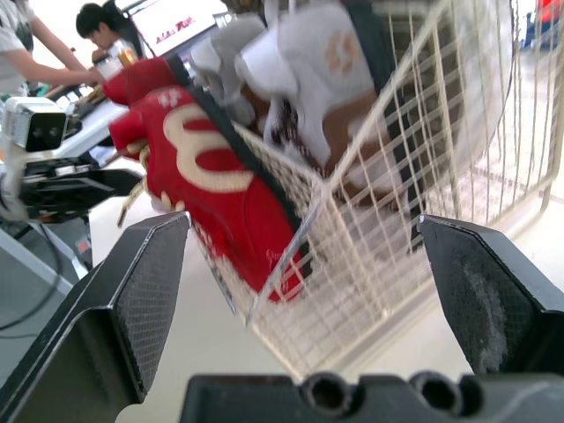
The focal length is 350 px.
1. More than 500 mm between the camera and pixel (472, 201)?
no
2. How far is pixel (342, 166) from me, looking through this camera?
~148 mm
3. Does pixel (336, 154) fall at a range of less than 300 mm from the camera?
yes
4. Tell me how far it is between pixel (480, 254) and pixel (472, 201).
~161 mm
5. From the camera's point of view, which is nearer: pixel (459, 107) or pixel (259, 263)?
pixel (459, 107)
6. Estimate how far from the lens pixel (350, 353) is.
~233 mm
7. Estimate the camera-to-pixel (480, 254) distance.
~73 mm
